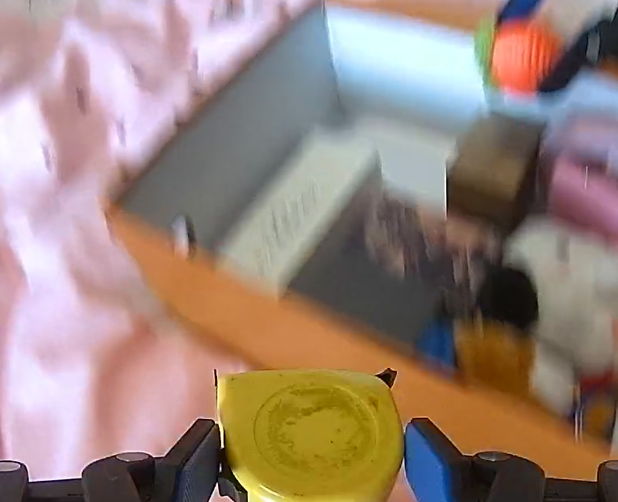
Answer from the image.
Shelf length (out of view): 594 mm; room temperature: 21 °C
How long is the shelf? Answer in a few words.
594 mm
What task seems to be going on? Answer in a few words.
Moving a yellow tape measure
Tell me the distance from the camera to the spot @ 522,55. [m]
0.26m
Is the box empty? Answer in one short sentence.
No, there are several items in the box.
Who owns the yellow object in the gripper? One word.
Unknown
